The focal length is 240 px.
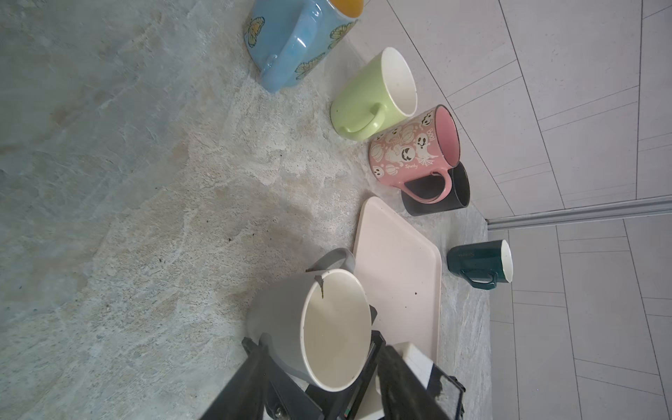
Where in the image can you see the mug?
[291,319]

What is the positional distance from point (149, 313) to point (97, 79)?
179 millimetres

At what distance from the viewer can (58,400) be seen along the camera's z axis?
0.499ft

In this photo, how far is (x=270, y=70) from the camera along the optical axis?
226mm

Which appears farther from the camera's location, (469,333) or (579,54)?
(469,333)

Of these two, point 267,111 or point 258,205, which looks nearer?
point 258,205

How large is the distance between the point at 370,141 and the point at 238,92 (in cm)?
23.9

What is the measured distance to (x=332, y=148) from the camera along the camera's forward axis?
35.3 centimetres

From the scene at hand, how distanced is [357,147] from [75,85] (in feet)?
1.072

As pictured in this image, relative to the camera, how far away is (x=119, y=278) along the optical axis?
0.180 meters

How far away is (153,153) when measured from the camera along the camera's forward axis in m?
0.204

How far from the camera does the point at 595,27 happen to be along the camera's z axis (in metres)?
0.356

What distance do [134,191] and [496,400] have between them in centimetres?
97.9

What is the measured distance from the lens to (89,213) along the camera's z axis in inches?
6.81

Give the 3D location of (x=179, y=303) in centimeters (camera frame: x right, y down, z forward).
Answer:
(-12.5, 6.5, 20.3)

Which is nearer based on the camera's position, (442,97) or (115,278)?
(115,278)

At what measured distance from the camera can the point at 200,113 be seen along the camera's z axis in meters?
0.234

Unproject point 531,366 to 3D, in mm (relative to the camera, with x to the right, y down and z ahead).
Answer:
(594, 380, 668)
